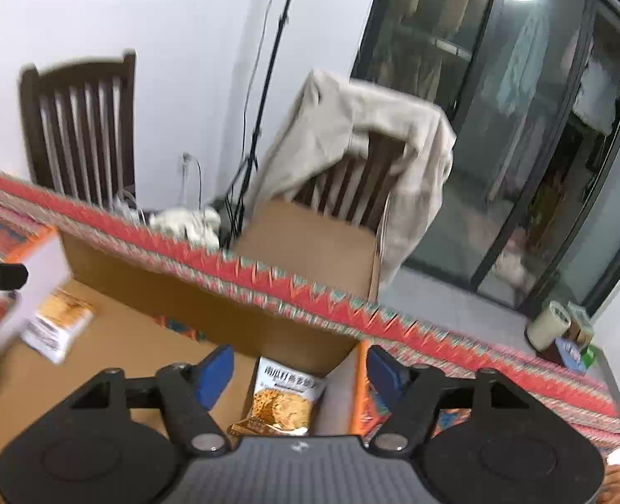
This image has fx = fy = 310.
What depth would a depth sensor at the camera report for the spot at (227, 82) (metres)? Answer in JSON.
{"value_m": 1.41}

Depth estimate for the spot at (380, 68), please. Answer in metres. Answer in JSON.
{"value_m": 1.43}

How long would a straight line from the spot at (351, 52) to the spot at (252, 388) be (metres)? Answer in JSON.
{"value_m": 1.54}

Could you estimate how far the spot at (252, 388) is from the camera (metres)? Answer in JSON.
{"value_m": 0.24}

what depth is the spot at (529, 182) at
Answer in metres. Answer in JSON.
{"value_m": 1.42}

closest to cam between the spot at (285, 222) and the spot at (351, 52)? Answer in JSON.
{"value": "spot at (285, 222)"}

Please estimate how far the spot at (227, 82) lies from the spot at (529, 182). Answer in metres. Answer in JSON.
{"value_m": 1.73}

